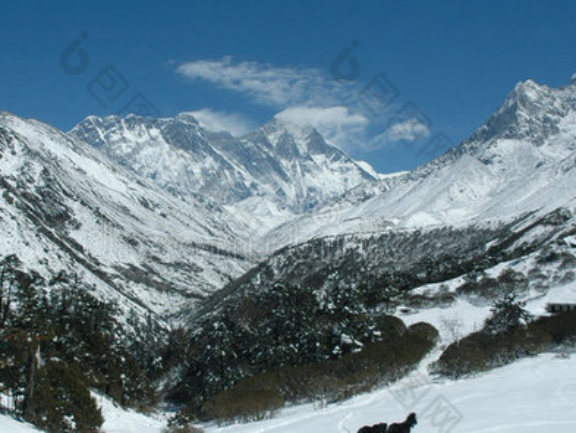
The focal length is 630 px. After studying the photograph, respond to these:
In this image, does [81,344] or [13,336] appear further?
[81,344]

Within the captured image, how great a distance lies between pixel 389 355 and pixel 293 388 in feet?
35.3

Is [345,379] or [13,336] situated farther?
[345,379]

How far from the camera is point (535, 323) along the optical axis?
7776cm

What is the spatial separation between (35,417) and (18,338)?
19.6 feet

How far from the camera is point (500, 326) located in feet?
265

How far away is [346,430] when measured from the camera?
120ft

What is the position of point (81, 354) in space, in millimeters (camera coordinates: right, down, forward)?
(-22927, 15309, 68798)

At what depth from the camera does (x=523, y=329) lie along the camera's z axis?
74048 millimetres

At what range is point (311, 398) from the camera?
6398 cm

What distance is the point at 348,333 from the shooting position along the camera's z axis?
79.6 metres

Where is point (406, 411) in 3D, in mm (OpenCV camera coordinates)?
(8122, 13401, 43619)

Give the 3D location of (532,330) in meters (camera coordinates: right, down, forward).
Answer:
(26.95, 12.67, 71.11)

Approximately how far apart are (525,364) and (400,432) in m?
35.0

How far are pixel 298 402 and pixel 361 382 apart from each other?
6938mm

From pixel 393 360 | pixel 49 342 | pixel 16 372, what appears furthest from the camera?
pixel 393 360

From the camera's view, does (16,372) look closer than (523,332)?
Yes

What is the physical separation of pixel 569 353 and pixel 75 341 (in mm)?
51745

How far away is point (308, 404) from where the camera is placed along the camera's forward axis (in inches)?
2459

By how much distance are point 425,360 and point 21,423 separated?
4882 cm

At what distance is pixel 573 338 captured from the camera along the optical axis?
6884 centimetres

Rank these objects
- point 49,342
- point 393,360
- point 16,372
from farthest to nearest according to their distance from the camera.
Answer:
point 393,360, point 49,342, point 16,372

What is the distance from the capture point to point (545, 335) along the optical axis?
69.1 meters
